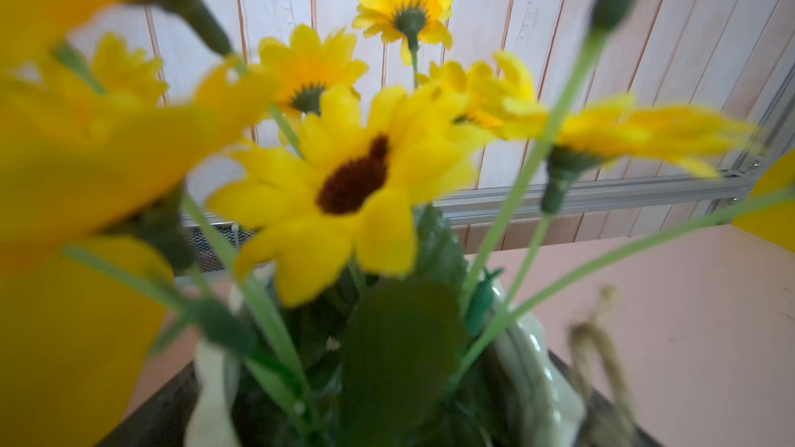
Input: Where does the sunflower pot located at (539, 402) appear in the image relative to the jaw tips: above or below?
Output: below
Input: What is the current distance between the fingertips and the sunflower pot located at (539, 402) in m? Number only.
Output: 0.046
